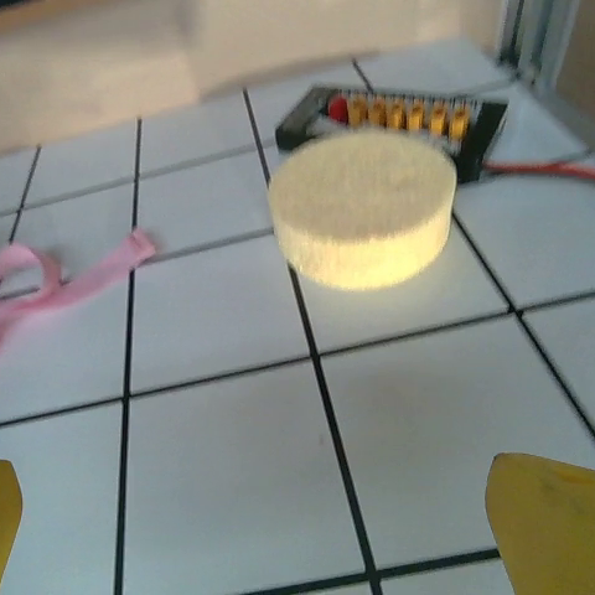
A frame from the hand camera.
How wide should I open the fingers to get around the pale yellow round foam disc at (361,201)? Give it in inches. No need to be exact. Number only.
4
